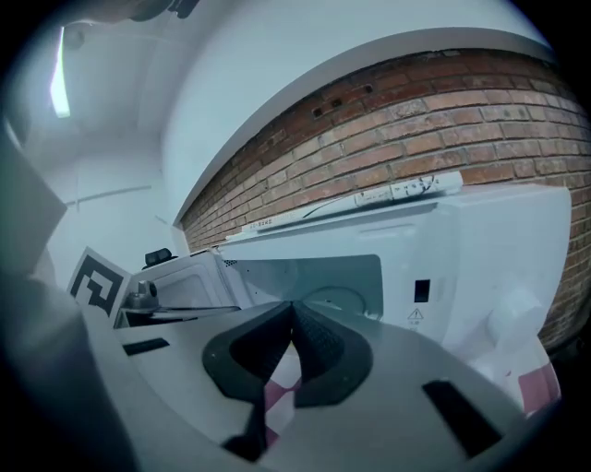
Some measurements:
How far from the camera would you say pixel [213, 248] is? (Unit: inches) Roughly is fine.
Approx. 10 inches
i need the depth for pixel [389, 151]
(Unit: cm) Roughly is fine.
Approx. 34 centimeters
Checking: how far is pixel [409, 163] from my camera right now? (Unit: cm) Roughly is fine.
Approx. 31 centimeters
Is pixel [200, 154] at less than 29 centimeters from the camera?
Nope
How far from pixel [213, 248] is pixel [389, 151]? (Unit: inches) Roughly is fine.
Approx. 21 inches
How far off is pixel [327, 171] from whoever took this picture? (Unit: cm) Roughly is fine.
Approx. 46 centimeters
